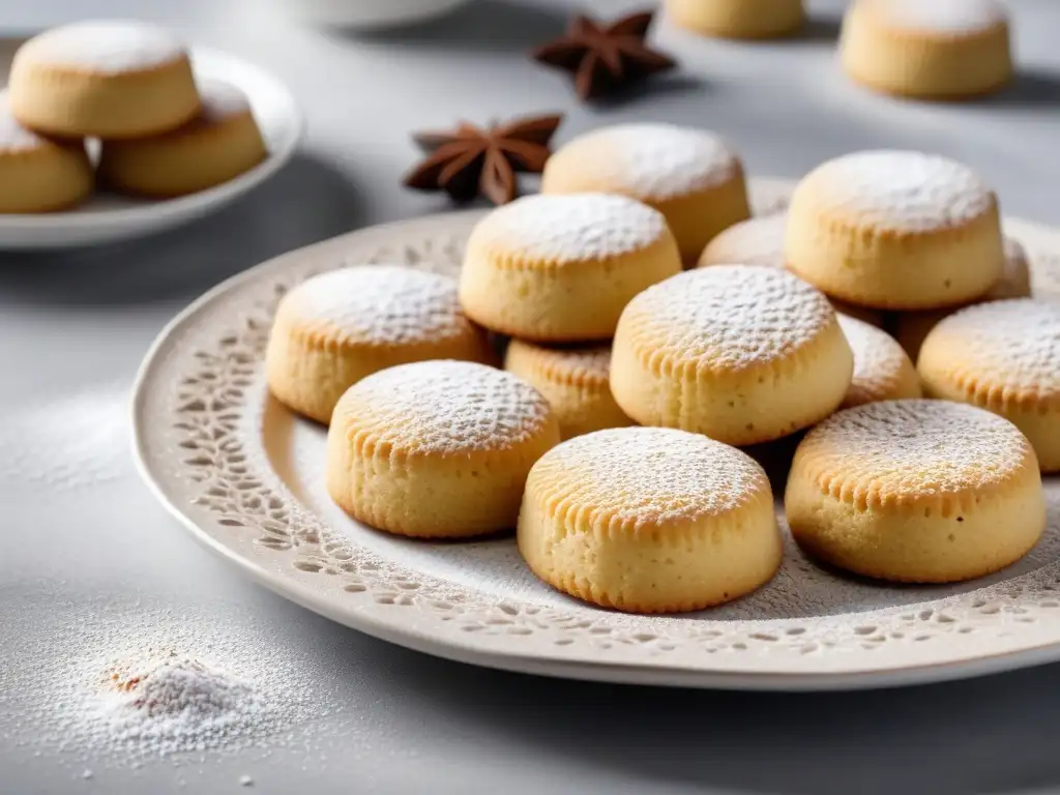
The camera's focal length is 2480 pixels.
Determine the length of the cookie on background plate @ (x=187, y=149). It's about 42 millimetres long.
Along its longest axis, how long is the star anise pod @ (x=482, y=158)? Roughly 45 millimetres.
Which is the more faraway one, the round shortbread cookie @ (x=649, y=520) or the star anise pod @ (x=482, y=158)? The star anise pod is the more distant one.
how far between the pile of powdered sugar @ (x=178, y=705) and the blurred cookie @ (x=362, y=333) Straight line: 100 millimetres.
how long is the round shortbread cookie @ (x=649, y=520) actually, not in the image Approximately 47 millimetres.
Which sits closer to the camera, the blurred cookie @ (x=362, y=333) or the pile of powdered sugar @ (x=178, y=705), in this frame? Going with the pile of powdered sugar.
